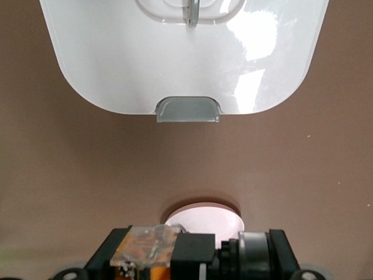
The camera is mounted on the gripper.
1. Determine the distance from the spot at pixel [310, 139] to the spot at pixel [317, 114]. Measure in meters.
0.057
2. Which is nearer in depth, the spot at pixel [317, 114] or the spot at pixel [11, 179]?
spot at pixel [317, 114]
3. In this picture, how far from the camera is the spot at pixel [41, 52]? Measure in meters.
0.449
